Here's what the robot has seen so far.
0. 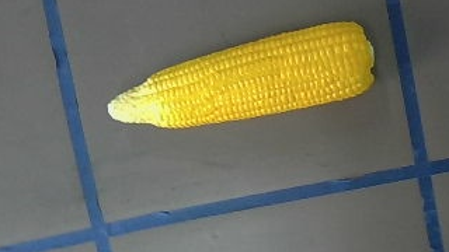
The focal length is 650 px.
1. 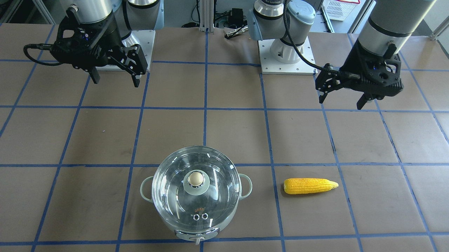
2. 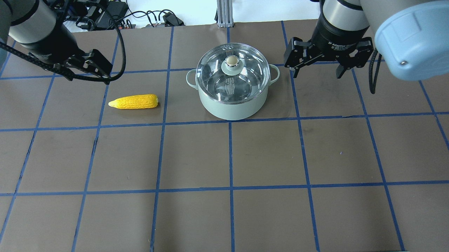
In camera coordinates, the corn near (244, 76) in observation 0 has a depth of 42.1 cm.
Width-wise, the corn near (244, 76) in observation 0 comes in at 4.8 cm.
